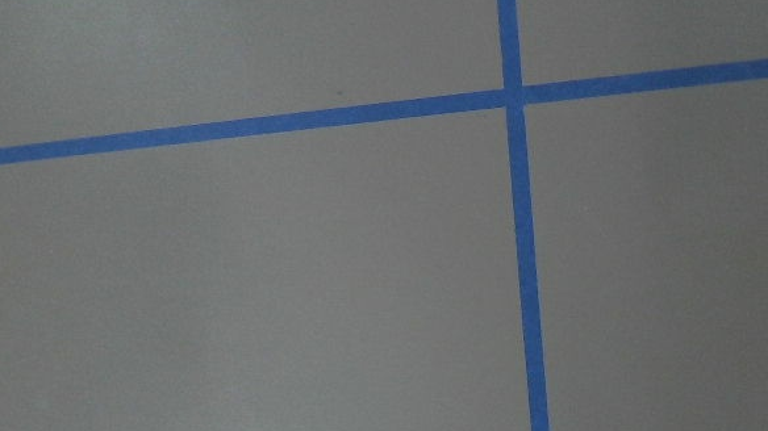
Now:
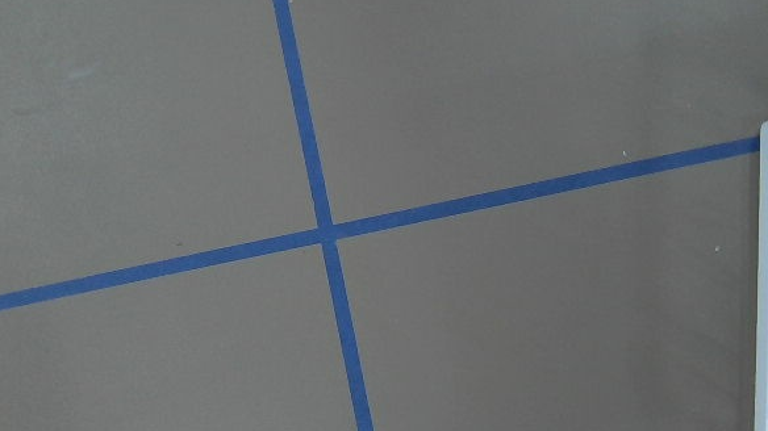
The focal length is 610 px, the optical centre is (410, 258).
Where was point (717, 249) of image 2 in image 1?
out of view
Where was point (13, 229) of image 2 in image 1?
[156, 57]
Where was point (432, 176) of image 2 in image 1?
[655, 36]
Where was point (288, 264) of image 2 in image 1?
[464, 129]
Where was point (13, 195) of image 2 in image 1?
[158, 18]
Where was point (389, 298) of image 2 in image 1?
[581, 183]
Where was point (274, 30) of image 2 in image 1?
out of view
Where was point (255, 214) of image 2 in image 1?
[431, 65]
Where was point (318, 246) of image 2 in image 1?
[502, 110]
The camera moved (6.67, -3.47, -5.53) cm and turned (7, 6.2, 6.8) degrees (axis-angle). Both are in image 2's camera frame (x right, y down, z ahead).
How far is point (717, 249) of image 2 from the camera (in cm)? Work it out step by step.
Match in image 1: out of view, so can't triangulate
Depth by eye: about 39.3 cm
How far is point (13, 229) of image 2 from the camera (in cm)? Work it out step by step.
Match in image 1: (156, 57)
Lens distortion: small
Without the rotation = (156, 57) rotated by (-7, -6.2, -6.8) degrees = (65, 164)
Parallax in y = 164 - 229 = -65 px
Pixels from centre = 164 - 258 = -94 px
Depth = (focal length * move down - pixels from centre * move ahead) / parallax = (610 * (-3.47) - (-94) * (-5.53)) / (-65) = (-2116.7 - 519.82) / (-65) = -2636.52 / (-65) = 40.6 cm
